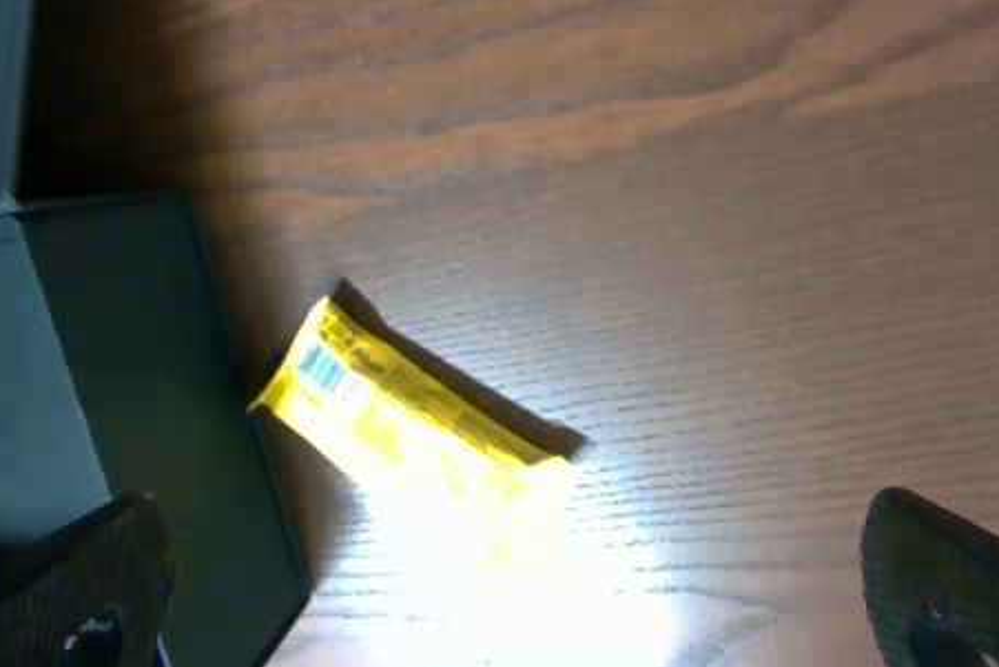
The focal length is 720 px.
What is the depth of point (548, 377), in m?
0.268
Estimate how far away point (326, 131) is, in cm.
26.5
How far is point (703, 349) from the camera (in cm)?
25.5
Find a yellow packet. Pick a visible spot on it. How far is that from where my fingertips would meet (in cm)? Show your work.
Where the fingertips would meet: at (503, 547), depth ≈ 9.5 cm
Yellow packet: at (415, 444), depth ≈ 26.3 cm
Ahead = object depth − fingertip depth = 26.3 − 9.5 = 16.8 cm
Right of the fingertips ≈ -3.3 cm
Down from the fingertips ≈ 2.4 cm
Straight-line distance = √(ahead² + right² + down²) = √(16.8² + (-3.3)² + 2.4²) = 17.3 cm
